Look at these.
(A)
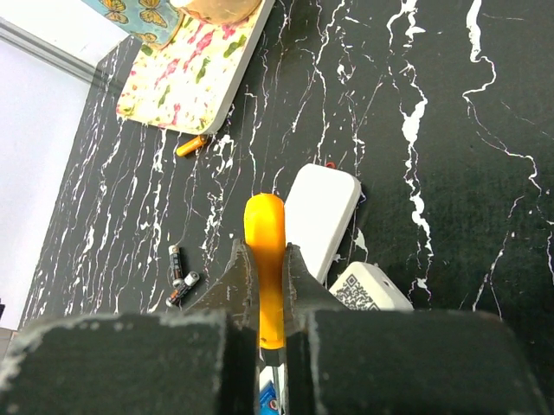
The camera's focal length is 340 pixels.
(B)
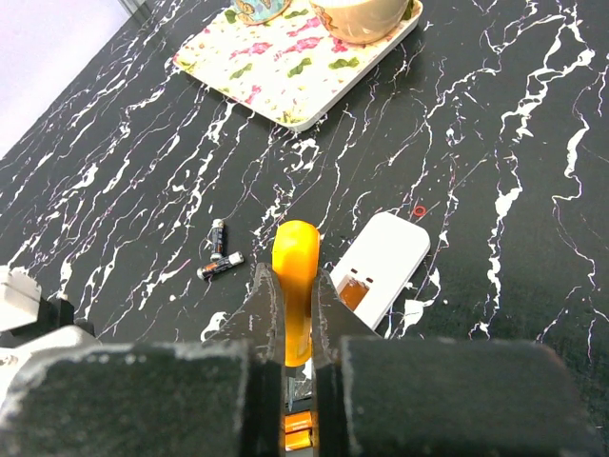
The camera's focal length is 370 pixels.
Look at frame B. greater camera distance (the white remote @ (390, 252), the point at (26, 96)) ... the point at (26, 96)
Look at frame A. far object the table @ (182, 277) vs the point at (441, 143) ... the table @ (182, 277)
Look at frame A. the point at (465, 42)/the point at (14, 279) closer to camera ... the point at (465, 42)
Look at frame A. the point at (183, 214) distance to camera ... 13.9 inches
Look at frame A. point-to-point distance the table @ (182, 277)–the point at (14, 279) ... 20.9 inches
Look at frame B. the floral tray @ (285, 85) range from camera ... 16.9 inches
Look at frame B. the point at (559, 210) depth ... 10.2 inches
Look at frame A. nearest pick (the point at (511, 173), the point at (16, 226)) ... the point at (511, 173)
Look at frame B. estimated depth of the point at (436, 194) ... 11.8 inches
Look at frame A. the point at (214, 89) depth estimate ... 14.7 inches
